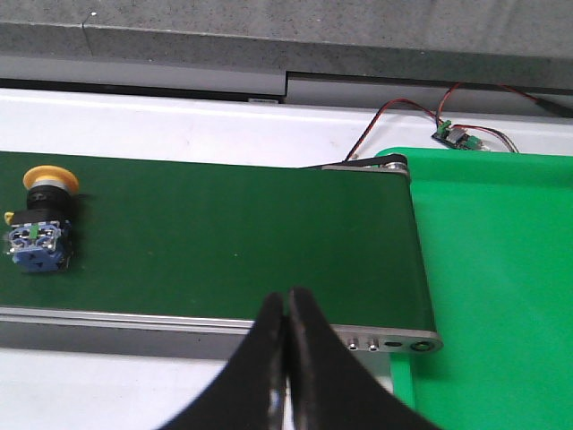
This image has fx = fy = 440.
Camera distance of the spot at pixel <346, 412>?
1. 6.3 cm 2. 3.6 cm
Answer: 1
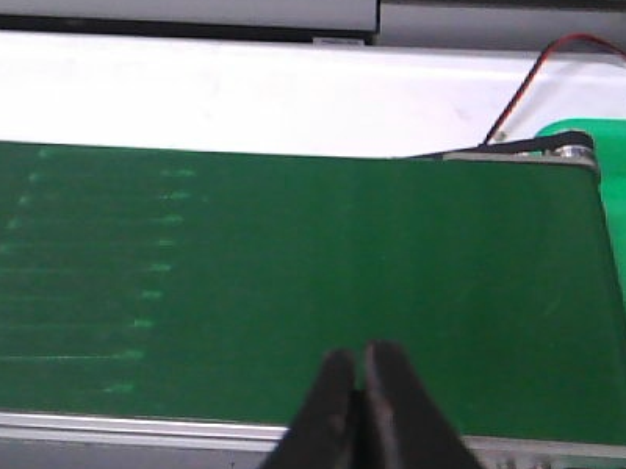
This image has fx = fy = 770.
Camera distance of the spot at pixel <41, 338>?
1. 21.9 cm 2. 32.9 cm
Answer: 2
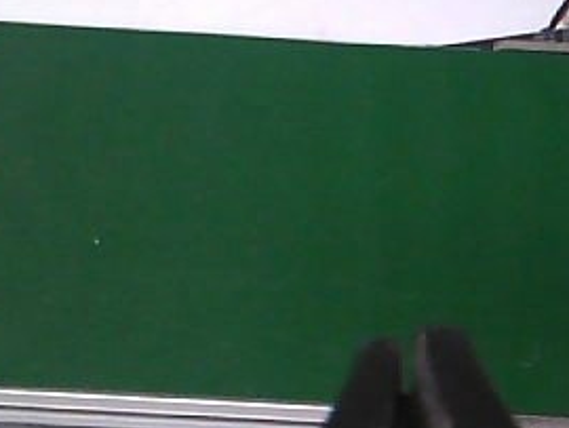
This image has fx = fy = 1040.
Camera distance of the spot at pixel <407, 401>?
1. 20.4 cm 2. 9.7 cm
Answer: 2
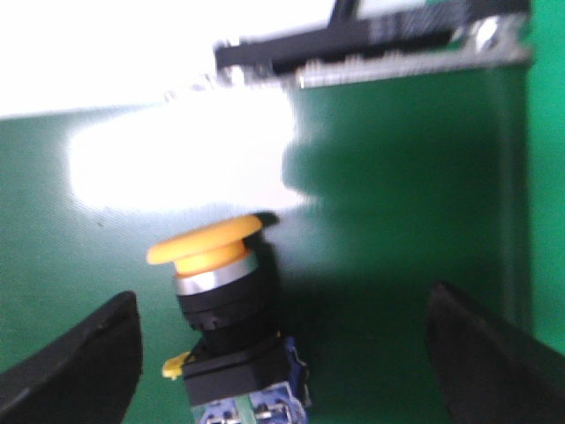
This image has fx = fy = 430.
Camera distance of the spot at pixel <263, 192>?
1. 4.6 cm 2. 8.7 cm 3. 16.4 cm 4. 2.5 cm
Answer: 3
